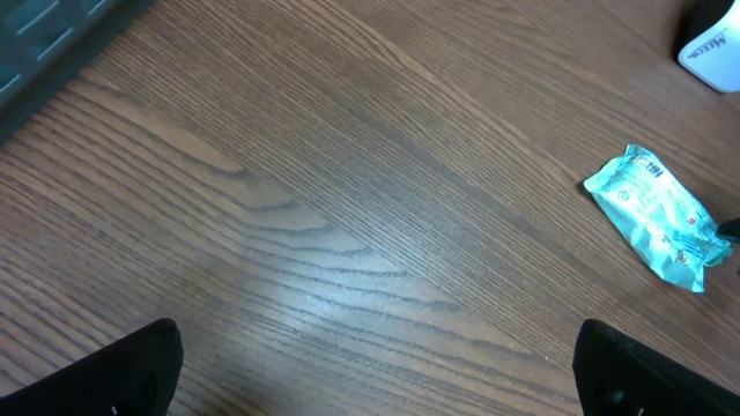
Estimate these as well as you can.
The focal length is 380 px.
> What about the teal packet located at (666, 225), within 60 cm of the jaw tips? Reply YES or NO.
YES.
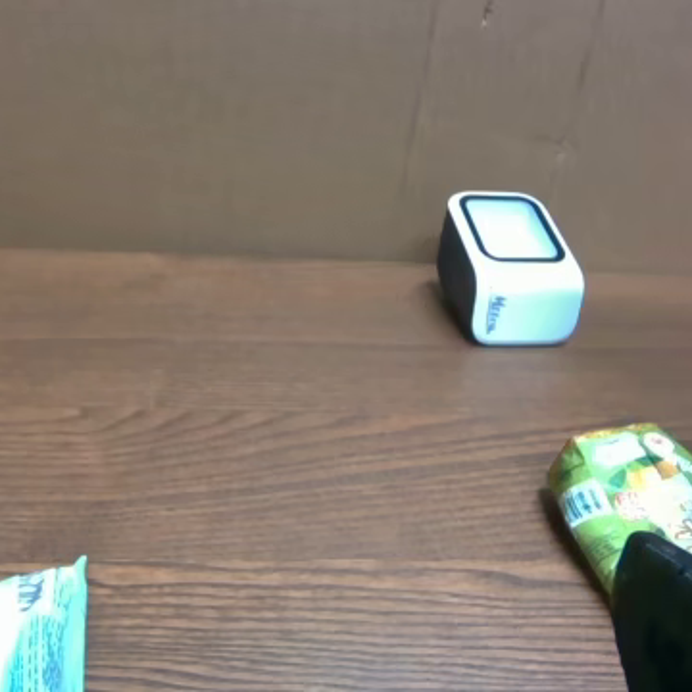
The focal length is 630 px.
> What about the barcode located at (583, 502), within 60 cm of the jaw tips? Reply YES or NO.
YES.
